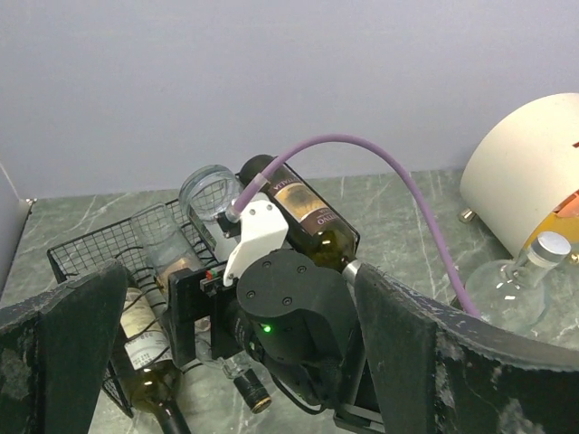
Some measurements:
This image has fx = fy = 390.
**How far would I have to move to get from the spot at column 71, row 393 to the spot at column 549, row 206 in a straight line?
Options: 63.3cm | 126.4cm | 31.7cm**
63.3cm

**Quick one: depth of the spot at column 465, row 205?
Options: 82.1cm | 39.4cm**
82.1cm

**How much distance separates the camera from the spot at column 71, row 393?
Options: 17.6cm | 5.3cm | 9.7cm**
9.7cm

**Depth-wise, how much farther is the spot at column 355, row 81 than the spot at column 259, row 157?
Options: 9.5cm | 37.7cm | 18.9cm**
9.5cm

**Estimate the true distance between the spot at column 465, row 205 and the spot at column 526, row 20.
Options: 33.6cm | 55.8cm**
33.6cm

